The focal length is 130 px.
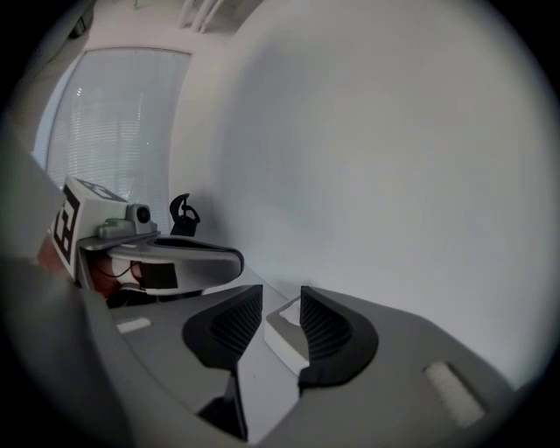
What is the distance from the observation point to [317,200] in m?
0.245

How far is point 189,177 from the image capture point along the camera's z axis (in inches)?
33.81

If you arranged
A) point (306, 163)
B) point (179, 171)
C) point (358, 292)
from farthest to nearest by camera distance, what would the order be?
1. point (179, 171)
2. point (306, 163)
3. point (358, 292)

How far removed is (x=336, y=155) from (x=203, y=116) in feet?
3.869

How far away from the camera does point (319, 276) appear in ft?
0.861

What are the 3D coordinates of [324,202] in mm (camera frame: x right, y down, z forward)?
(79, -36, 234)

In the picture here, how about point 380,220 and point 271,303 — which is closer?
point 380,220

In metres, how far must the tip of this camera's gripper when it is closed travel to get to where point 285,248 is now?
0.227

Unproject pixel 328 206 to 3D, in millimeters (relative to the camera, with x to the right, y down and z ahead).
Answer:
(86, -28, 229)

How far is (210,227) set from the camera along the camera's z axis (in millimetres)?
920

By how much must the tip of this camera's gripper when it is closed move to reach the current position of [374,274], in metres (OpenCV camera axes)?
(0.158, 0.031, 0.072)

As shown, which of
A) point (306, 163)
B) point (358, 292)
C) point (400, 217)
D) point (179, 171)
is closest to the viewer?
point (400, 217)

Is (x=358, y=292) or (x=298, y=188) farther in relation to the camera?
(x=298, y=188)

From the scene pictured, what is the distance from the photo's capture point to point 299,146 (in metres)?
0.255

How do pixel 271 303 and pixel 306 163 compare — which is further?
pixel 271 303

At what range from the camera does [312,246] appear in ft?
0.878

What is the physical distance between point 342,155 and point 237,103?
0.563m

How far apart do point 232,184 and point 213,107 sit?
2.454 ft

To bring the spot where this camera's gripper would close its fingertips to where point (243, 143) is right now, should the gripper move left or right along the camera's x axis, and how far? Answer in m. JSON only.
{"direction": "left", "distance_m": 0.129}

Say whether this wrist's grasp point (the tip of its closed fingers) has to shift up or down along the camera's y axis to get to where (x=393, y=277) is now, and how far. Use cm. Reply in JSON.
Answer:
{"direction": "down", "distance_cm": 3.1}

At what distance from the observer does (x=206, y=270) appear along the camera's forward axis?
9.1 cm

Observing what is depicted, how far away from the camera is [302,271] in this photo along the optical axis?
11.75 inches

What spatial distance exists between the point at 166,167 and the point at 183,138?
0.250 metres

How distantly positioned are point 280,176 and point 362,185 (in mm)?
191

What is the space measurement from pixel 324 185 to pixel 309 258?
156 millimetres

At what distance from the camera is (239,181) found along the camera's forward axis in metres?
0.483

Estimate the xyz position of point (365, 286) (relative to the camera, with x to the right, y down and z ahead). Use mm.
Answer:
(144, 110, 191)
